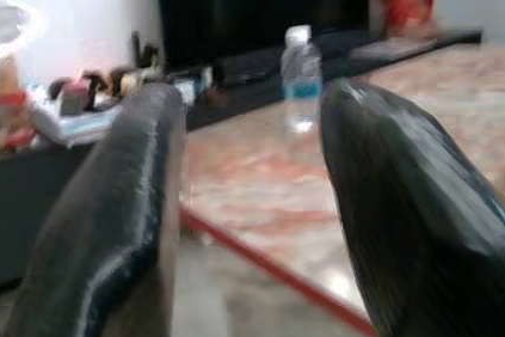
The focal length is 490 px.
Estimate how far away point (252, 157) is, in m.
0.63
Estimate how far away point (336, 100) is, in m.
0.09
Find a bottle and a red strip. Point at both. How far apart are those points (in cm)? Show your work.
Bottle: pixel (301, 61), depth ≈ 76.5 cm
Red strip: pixel (316, 295), depth ≈ 38.6 cm
Difference in the image plane ≈ 25.0 cm
Depth difference = 76.5 - 38.6 = 37.9 cm
Total distance = sqrt(difference in the image plane^2 + depth difference^2) = sqrt(25.0^2 + 37.9^2) = 45.4 cm
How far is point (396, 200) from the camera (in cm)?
6.7
